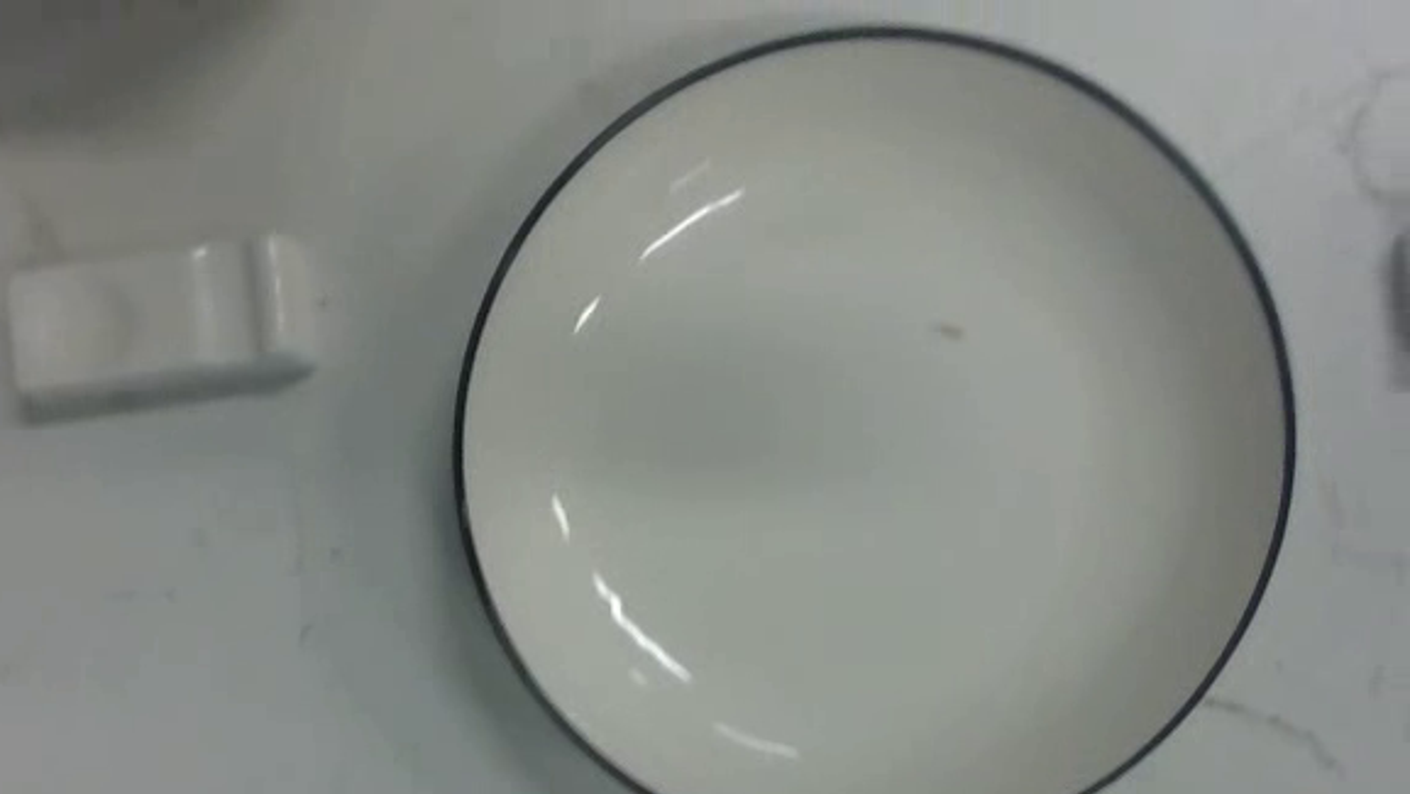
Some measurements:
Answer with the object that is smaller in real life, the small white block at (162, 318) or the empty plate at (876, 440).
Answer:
small white block
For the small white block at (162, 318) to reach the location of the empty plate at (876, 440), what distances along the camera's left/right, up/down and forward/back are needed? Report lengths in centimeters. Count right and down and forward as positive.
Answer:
17.0, 3.0, -1.1
